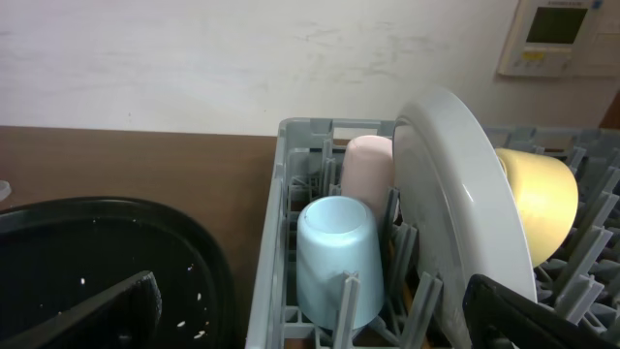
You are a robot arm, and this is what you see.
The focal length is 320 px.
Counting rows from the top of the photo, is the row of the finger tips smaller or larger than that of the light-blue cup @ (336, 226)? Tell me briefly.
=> The row number is larger for the finger tips.
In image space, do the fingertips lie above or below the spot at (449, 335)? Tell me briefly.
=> The fingertips appear above the spot at (449, 335) in the photo.
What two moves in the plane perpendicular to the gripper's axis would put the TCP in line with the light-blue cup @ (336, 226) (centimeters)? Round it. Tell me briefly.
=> You'd move 2 centimeters to the right and 5 centimeters down.
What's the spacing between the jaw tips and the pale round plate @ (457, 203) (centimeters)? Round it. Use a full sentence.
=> The gap between the jaw tips and the pale round plate @ (457, 203) is about 9 centimeters.
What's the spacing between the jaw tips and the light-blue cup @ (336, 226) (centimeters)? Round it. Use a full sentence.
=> The gap between the jaw tips and the light-blue cup @ (336, 226) is about 12 centimeters.
